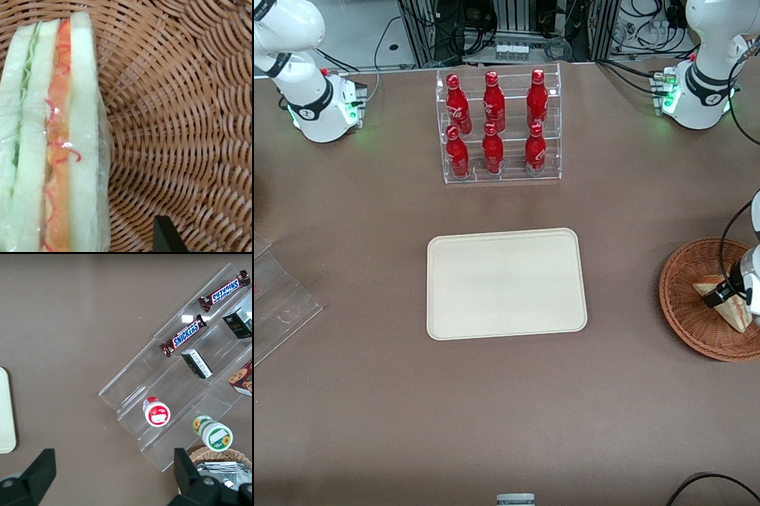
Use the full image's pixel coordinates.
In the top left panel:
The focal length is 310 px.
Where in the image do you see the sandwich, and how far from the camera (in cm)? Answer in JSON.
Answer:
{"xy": [46, 165], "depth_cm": 12.7}

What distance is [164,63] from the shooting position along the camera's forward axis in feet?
0.666

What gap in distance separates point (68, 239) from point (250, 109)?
0.135 meters

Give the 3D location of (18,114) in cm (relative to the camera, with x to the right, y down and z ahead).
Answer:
(-5.0, -0.5, 13.8)

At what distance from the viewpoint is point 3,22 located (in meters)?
0.191

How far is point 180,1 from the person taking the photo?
180 mm

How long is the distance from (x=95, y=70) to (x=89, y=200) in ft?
0.207

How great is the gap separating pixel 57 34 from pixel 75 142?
63mm

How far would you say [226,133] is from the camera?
8.57 inches

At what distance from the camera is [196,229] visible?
23.1 cm

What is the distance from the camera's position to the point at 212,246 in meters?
0.217

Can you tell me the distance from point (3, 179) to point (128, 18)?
126mm

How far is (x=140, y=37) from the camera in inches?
7.84

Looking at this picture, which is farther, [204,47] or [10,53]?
[204,47]

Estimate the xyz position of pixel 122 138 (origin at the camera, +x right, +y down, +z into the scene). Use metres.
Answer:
(-0.003, 0.009, 0.216)

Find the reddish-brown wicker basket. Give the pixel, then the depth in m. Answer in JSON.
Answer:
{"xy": [213, 86], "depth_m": 0.212}

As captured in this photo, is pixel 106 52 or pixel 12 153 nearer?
pixel 12 153

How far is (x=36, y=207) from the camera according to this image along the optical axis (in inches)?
4.68

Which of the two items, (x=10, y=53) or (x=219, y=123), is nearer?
(x=10, y=53)
